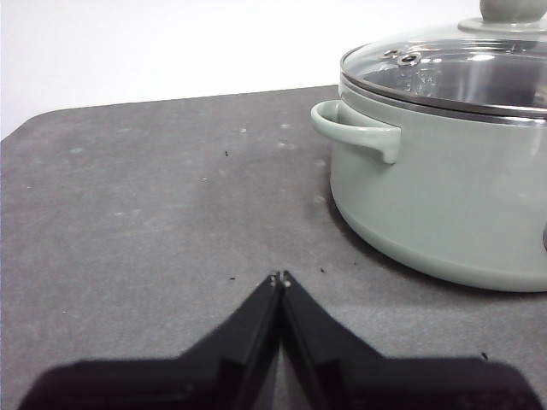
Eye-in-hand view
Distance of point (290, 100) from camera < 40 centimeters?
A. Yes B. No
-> B
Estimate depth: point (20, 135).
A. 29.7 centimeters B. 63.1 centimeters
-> B
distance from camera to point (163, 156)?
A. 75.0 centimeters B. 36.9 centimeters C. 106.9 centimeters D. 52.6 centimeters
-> D
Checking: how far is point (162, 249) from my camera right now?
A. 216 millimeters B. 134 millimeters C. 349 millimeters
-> C
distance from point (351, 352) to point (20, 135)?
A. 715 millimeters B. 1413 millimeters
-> A
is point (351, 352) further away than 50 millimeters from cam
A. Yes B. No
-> A
